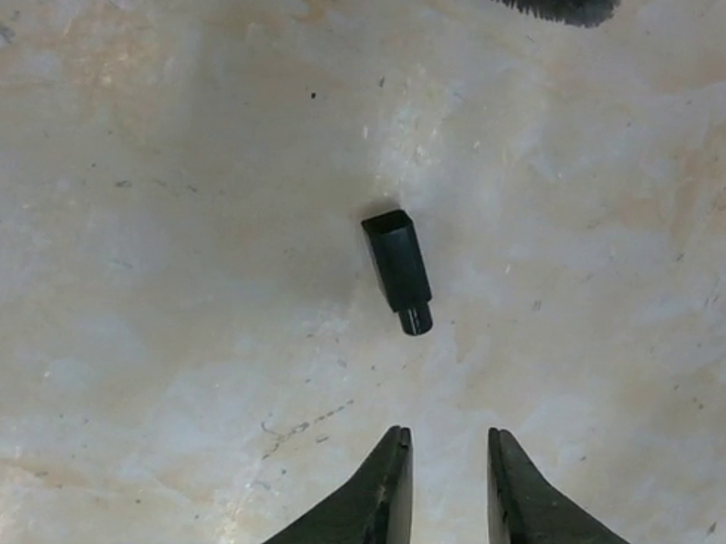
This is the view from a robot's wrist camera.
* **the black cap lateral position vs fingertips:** 1.2 cm left
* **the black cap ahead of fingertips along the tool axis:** 3.7 cm
